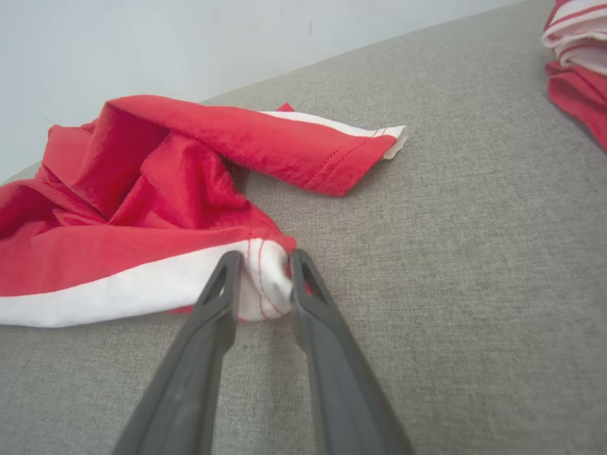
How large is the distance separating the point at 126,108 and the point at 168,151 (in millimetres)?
31

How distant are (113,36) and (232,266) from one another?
571 mm

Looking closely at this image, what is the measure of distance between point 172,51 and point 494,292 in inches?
21.83

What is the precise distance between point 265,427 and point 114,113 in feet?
0.53

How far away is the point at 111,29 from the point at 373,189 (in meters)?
0.54

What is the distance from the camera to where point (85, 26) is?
0.45 meters

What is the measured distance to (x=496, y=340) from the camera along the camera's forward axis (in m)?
0.10

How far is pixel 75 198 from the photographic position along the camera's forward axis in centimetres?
16.7

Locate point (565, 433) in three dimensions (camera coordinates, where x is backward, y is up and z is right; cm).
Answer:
(-8.5, -5.6, 7.0)

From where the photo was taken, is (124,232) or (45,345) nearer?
(124,232)

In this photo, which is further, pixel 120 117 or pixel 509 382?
pixel 120 117

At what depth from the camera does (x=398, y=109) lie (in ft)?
0.63

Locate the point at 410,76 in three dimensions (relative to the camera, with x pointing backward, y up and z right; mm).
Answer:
(-217, 103, 73)

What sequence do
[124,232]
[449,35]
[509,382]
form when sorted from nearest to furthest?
[509,382], [124,232], [449,35]

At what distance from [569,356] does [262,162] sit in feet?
0.44

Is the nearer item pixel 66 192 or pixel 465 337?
pixel 465 337

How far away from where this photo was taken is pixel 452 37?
247mm

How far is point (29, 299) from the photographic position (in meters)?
0.15

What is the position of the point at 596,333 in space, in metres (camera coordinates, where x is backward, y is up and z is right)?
(-0.096, -0.032, 0.087)

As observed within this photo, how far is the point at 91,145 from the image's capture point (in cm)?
15.6

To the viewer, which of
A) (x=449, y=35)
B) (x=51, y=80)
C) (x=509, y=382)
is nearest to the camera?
(x=509, y=382)

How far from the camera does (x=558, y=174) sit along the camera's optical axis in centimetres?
13.0

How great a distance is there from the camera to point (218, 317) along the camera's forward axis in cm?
7.2
